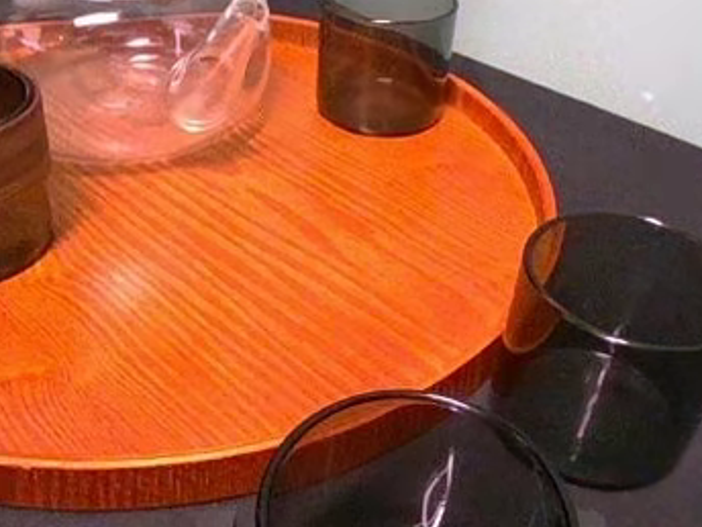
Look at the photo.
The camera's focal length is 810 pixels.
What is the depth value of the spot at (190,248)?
0.313 m

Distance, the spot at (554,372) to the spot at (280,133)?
0.212 m

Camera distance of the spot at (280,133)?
0.390 m

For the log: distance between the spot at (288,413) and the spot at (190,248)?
0.094 m

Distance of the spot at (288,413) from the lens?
0.247 m

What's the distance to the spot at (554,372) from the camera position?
0.221 m

